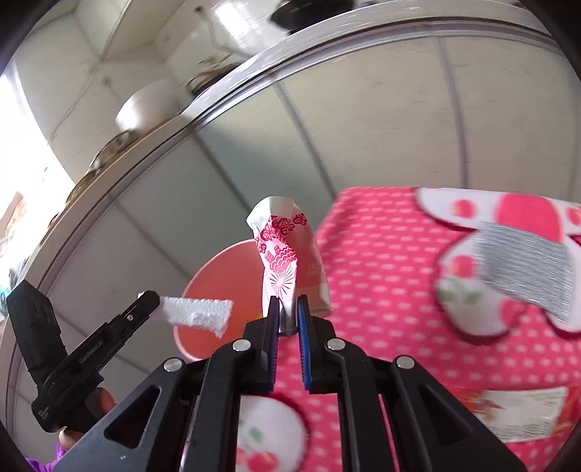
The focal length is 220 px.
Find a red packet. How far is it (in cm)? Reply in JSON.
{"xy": [285, 240], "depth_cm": 13.0}
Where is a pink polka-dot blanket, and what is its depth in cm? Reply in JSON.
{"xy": [382, 246], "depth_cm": 23.8}
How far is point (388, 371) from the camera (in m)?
0.066
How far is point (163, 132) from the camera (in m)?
0.554
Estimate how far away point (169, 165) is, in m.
0.603
